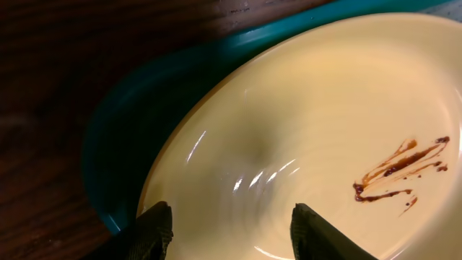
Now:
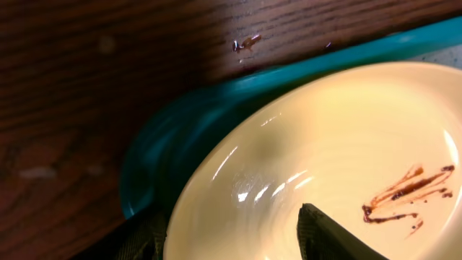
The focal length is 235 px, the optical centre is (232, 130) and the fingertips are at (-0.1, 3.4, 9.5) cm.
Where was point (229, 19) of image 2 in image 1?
out of view
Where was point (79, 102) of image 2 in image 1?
[70, 32]
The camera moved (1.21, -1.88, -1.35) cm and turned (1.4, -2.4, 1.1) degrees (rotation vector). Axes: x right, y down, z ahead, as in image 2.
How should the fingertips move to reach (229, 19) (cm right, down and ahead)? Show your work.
In image 1: out of view, so can't triangulate
Depth ≈ 9.1 cm
Right of the camera = (x − centre x) × depth / focal length = (229 − 232) × 9.1 / 235 = -0.1 cm
Down from the camera = (y − centre y) × depth / focal length = (19 − 130) × 9.1 / 235 = -4.3 cm
From the fingertips = (right, down, depth) − fingertips = (-0.1, -4.3, 9.1) − (-0.1, 3.4, 9.5) = (0.0, -7.7, -0.4) cm
If I closed now, would that point be between the fingertips? no
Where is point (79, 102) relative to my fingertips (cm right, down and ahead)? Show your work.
In image 1: (70, 32)
Lens distortion: small
Corrected for the turn = (70, 32) rotated by (-1.4, 2.4, -1.1) degrees = (84, 44)
Shift in y = 44 − 102 = -58 px
Pixels from centre = 44 − 130 = -86 px
Depth = (focal length × move down − pixels from centre × move ahead) / shift = (235 × (-1.88) − (-86) × (-1.35)) / (-58) = (-441.8 − 116.1) / (-58) = -557.9 / (-58) = 9.6 cm
Right of the camera = (x − centre x) × depth / focal length = (79 − 232) × 9.6 / 235 = -6.3 cm
Down from the camera = (y − centre y) × depth / focal length = (102 − 130) × 9.6 / 235 = -1.1 cm
From the fingertips = (right, down, depth) − fingertips = (-6.3, -1.1, 9.6) − (-0.1, 3.4, 9.5) = (-6.2, -4.5, 0.1) cm
If I closed now, would that point be between the fingertips? no
